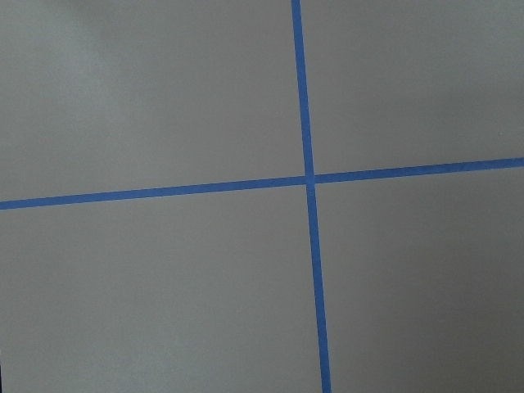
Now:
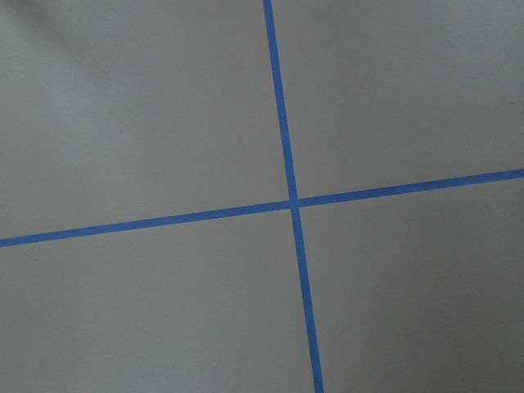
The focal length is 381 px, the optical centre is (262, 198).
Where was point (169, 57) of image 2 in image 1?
[187, 19]
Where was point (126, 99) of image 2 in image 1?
[139, 62]
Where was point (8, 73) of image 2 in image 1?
[17, 28]
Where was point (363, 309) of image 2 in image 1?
[375, 291]
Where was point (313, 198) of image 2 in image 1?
[330, 175]
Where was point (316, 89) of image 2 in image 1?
[340, 60]
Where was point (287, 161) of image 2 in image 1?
[305, 135]
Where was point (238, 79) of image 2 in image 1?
[258, 45]
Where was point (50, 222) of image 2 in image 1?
[57, 186]
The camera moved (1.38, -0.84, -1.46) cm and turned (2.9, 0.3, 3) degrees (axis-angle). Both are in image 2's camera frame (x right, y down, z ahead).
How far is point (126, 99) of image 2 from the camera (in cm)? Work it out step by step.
Same point in image 1: (139, 62)
Lens distortion: small
Corrected for the turn = (139, 62) rotated by (-2.9, -0.3, -3) degrees = (132, 90)
Parallax in y = 90 − 99 = -9 px, too small to triangulate
Depth ≈ 47.3 cm
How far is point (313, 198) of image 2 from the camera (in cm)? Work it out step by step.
Same point in image 1: (330, 175)
Lens distortion: small
Corrected for the turn = (330, 175) rotated by (-2.9, -0.3, -3) degrees = (327, 191)
Parallax in x = 327 − 313 = 14 px
Pixels from centre = 327 − 262 = 65 px
Depth = (focal length × move right − pixels from centre × move ahead) ÷ parallax = (381 × 1.38 − 65 × (-1.46)) ÷ 14 = (525.78 − (-94.9)) ÷ 14 = 620.68 ÷ 14 = 44.3 cm
